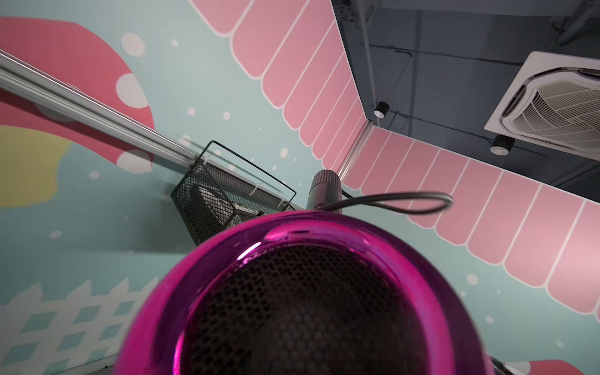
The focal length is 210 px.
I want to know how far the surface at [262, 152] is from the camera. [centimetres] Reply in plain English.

The surface at [262, 152] has a depth from the camera of 57.8 centimetres.

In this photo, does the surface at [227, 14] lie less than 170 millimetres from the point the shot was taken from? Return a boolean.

false

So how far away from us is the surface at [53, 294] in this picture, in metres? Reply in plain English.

The camera sees the surface at [53, 294] at a depth of 0.334 metres.

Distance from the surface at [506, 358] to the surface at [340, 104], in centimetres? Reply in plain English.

Measured point to point, the surface at [340, 104] and the surface at [506, 358] are 90.5 centimetres apart.

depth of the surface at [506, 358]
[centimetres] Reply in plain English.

Relative to the camera, the surface at [506, 358] sits at a depth of 61.7 centimetres.

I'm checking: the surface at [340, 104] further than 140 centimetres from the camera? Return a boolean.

false

